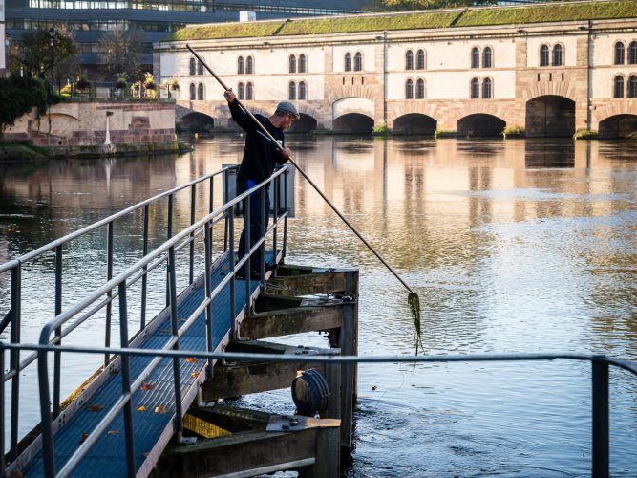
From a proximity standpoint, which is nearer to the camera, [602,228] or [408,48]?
[602,228]

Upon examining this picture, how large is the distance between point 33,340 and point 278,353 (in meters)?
4.10

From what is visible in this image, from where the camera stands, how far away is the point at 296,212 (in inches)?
985

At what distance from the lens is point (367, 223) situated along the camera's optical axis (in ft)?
74.3

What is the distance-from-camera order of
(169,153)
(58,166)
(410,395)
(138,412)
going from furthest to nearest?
1. (169,153)
2. (58,166)
3. (410,395)
4. (138,412)

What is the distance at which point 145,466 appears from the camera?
6084mm

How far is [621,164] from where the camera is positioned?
1618 inches

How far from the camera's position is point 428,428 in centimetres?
941

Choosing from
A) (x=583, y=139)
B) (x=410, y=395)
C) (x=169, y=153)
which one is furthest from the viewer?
(x=583, y=139)

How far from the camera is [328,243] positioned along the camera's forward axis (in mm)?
19595

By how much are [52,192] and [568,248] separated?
14891 millimetres

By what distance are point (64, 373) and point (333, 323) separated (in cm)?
248

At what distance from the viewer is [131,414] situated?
231 inches

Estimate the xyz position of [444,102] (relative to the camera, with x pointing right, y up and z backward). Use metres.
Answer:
(7.89, 8.51, -75.24)

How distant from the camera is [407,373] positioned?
1119cm

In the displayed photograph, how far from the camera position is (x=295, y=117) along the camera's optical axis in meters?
11.6

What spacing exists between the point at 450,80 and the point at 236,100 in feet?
216

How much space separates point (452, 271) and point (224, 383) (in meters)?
8.86

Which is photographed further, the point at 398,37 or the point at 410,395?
the point at 398,37

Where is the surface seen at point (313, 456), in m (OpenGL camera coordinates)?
(-0.03, -1.26, -6.97)

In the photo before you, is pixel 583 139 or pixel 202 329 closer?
pixel 202 329

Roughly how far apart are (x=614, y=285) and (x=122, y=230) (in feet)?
31.5

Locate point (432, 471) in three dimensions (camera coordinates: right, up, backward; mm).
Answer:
(804, -1645, -8506)
